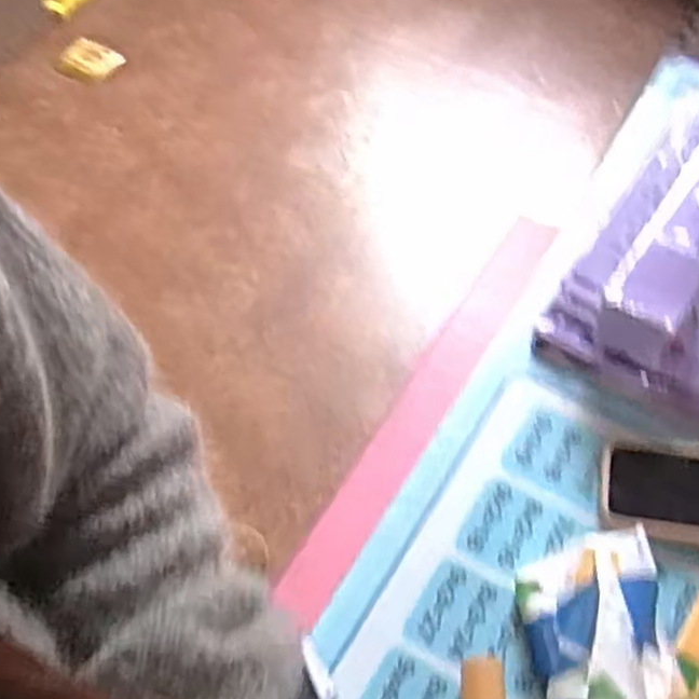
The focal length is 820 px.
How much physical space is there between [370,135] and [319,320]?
34.0 cm

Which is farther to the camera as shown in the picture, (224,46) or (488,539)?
(224,46)

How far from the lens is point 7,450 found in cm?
25.5

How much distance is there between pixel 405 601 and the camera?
543 mm

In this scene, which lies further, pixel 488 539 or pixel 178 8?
pixel 178 8

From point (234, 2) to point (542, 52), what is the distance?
53.4 cm

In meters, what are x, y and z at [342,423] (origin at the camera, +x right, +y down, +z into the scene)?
(-0.008, 0.120, 1.298)

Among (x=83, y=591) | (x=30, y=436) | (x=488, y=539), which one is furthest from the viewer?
(x=488, y=539)

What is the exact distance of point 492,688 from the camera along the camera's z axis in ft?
1.57

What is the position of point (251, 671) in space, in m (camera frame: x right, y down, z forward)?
(-0.035, 0.116, 0.285)

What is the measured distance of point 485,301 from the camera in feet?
4.61

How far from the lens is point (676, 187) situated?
2.033 feet

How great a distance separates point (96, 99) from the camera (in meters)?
1.48

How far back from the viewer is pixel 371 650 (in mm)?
528

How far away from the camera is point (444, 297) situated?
56.15 inches

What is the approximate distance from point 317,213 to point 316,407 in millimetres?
332

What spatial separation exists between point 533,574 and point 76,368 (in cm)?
34.0

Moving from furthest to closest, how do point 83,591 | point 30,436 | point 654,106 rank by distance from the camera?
point 654,106, point 83,591, point 30,436

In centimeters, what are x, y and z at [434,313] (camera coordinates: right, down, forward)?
(14.7, -5.6, 141.2)

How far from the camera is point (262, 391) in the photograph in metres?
1.32

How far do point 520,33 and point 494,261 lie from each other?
395 millimetres

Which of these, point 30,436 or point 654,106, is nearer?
point 30,436

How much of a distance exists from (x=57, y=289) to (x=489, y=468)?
36.7 centimetres
